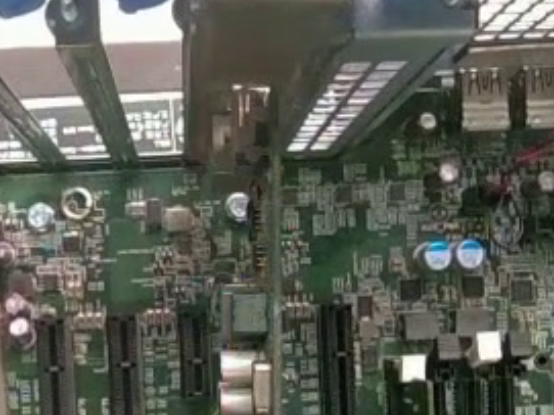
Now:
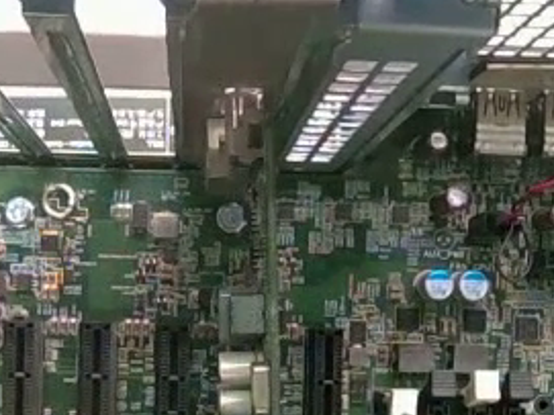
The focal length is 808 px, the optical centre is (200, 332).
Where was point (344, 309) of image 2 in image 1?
[351, 285]
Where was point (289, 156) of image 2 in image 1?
[290, 146]
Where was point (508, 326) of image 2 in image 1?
[504, 289]
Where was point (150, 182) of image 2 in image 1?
[160, 180]
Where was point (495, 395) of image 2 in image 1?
[497, 355]
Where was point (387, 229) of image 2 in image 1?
[385, 208]
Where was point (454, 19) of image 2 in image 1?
[439, 22]
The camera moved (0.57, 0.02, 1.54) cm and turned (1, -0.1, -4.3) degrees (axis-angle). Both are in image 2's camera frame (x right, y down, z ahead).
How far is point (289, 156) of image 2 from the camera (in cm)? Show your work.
Match in image 1: (290, 146)
Lens distortion: small
With the camera's turn undone = (290, 146) rotated by (-1, 0.1, 4.3) degrees = (304, 168)
Parallax in x = 304 - 289 = 15 px
Pixels from centre = 304 - 200 = 104 px
Depth = (focal length * move right - pixels from centre * move ahead) / parallax = (808 * 0.57 - 104 * 1.54) / 15 = (460.56 - 160.16) / 15 = 300.4 / 15 = 20.0 cm
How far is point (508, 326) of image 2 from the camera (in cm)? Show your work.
Match in image 1: (504, 289)
Lens distortion: small
With the camera's turn undone = (504, 289) rotated by (-1, 0.1, 4.3) degrees = (507, 326)
Parallax in x = 507 - 508 = -1 px, too small to triangulate
Depth ≈ 22.4 cm
